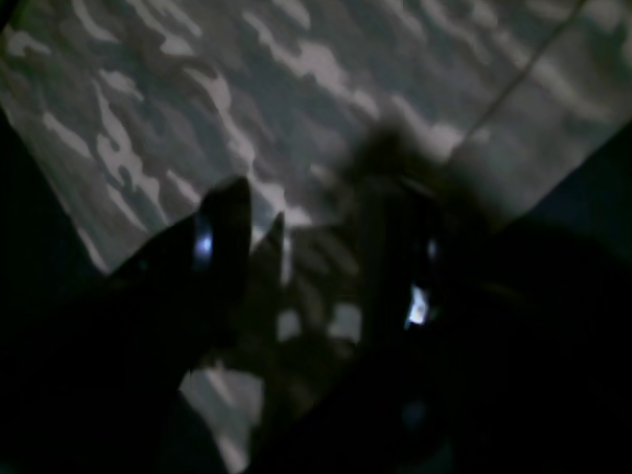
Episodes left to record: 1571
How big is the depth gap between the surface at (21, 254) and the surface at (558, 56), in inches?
3.9

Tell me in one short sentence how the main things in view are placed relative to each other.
The camouflage fabric is behind and between the dark gripper fingers.

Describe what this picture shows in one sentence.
In a very dim scene, the dark fingers of a gripper are seen in front of a piece of camouflage-patterned fabric with dark areas around it.

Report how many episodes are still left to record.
1571 episodes

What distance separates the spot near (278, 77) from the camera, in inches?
9.0

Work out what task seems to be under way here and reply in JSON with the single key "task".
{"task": "handling a piece of camouflage fabric"}

